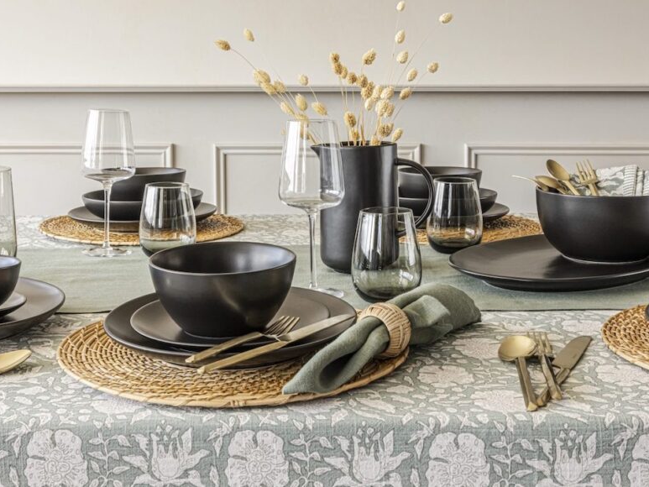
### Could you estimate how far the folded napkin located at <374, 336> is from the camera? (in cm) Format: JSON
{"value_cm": 143.7}

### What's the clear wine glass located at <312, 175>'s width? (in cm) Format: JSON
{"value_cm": 8.3}

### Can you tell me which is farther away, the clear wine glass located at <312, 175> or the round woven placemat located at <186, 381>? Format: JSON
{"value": "clear wine glass"}

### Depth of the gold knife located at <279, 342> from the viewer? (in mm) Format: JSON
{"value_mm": 1436}

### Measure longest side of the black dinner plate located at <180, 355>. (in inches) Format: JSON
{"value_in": 10.4}

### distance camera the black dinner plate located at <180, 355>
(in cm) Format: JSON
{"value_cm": 142.1}

